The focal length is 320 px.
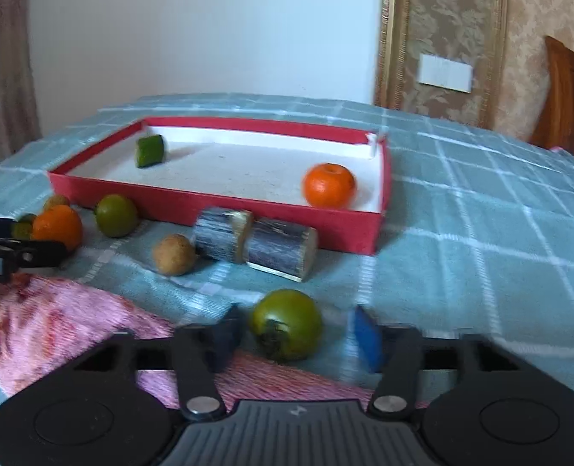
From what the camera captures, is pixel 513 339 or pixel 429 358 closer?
pixel 429 358

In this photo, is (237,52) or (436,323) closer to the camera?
(436,323)

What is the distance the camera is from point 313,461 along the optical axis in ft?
0.135

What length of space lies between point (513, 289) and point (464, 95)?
0.834 m

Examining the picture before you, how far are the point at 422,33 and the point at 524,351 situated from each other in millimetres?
860

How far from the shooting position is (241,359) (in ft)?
0.414

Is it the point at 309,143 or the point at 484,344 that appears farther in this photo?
the point at 309,143

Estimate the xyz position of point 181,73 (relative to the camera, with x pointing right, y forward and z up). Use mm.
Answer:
(-326, 854, 490)

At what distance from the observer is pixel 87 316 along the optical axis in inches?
5.40

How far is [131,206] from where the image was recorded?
8.62 inches

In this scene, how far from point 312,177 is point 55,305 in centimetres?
20.2

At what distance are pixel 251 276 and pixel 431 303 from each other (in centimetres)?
11.2

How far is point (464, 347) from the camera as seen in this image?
0.243ft

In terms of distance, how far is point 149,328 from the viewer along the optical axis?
127mm

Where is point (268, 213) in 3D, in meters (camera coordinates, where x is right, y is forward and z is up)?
(-0.012, 0.207, 0.013)

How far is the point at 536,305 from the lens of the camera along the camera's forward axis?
6.61 inches

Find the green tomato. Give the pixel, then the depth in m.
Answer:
[287,324], 0.134 m

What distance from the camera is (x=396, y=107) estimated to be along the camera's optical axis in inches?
32.05
